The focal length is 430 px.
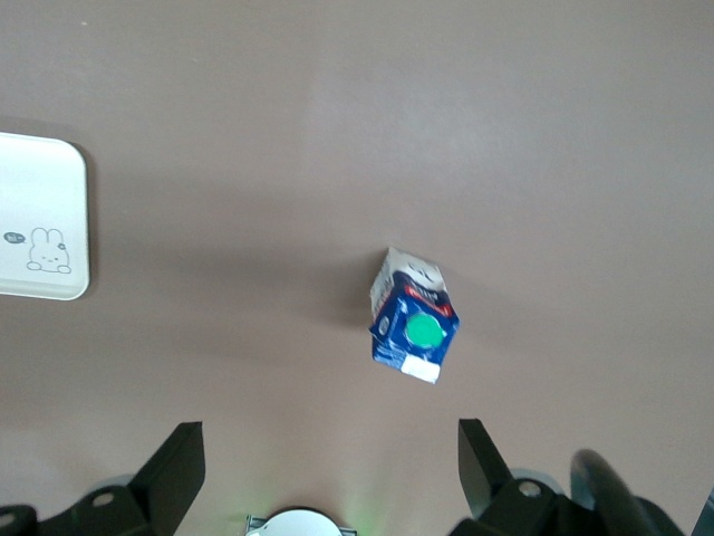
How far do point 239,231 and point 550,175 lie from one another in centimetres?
43.6

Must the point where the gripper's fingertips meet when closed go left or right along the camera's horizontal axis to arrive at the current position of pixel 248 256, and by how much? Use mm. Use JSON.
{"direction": "left", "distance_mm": 147}

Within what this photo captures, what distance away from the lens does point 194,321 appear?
2.080ft

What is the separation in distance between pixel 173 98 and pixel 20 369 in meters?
0.471

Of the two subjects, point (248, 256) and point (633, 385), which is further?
point (633, 385)

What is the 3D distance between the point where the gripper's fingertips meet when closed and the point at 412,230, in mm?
465

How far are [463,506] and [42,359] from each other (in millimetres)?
715

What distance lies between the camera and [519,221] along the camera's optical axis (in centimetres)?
60.5

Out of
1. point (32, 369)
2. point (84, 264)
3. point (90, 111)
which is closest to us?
point (90, 111)

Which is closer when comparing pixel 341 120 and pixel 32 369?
pixel 341 120

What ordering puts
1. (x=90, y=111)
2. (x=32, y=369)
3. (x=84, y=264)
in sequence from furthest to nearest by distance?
(x=32, y=369) > (x=84, y=264) > (x=90, y=111)

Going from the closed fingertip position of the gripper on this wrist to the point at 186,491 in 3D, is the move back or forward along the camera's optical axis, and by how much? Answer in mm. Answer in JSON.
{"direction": "back", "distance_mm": 29}

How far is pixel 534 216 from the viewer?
0.604 meters

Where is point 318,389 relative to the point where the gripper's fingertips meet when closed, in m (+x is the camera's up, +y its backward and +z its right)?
(-0.125, -0.505, -0.053)

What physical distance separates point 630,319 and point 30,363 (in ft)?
2.988

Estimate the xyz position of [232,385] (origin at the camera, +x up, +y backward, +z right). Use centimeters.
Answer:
(-17.9, -66.3, -19.6)

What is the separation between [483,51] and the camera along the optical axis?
54.6 centimetres

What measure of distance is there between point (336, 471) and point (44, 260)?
0.542 m

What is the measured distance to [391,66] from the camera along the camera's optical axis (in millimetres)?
549

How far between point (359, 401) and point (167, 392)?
29.7cm

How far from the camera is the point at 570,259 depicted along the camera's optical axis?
2.039 ft

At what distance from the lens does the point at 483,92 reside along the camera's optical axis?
22.01 inches

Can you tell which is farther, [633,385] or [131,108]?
[633,385]

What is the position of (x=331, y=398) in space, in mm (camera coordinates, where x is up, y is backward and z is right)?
(-200, -673, -44)

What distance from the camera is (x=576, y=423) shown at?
69.4cm

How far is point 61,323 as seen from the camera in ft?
2.070

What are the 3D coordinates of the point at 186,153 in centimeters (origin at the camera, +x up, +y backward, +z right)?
(15.4, -57.2, -23.0)
